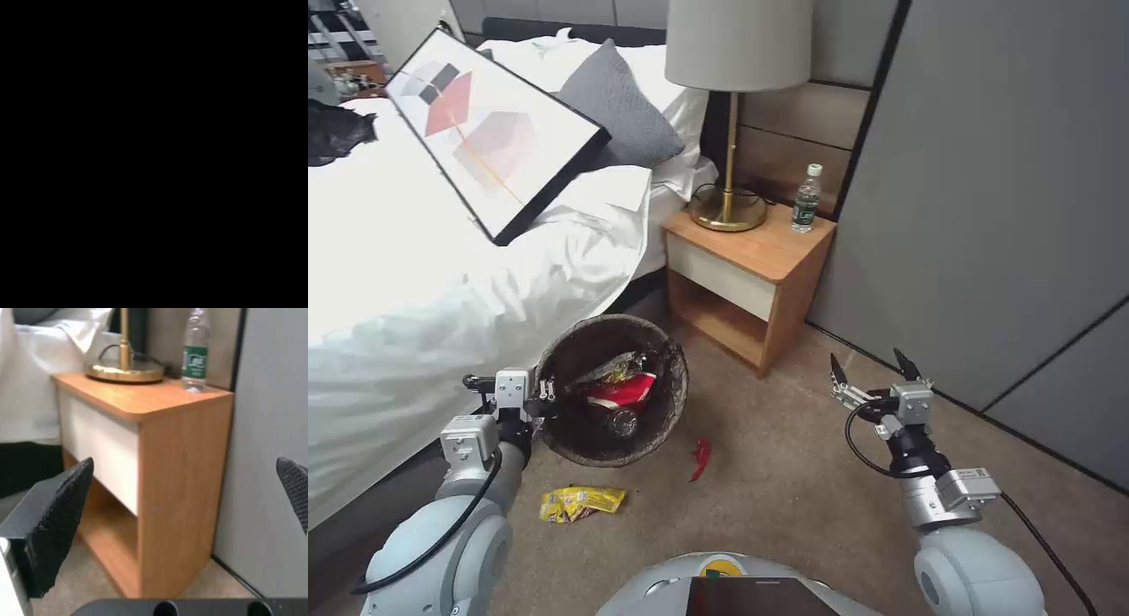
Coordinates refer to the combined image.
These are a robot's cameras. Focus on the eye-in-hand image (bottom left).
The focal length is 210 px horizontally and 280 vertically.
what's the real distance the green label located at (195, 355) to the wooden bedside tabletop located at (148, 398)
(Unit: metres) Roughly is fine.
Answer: Around 0.15 metres.
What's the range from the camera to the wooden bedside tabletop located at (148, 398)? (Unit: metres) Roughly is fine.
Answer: Approximately 0.43 metres.
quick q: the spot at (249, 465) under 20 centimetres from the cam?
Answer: No
